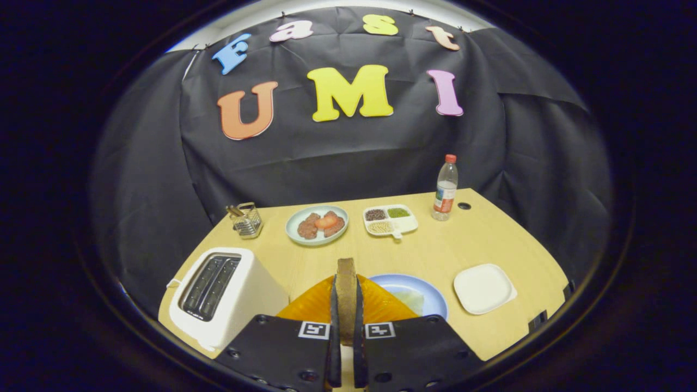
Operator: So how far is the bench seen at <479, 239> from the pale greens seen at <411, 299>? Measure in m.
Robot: 0.320 m
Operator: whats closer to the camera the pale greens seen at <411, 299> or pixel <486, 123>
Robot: The pale greens seen at <411, 299>
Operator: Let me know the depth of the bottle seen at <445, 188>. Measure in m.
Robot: 0.486 m
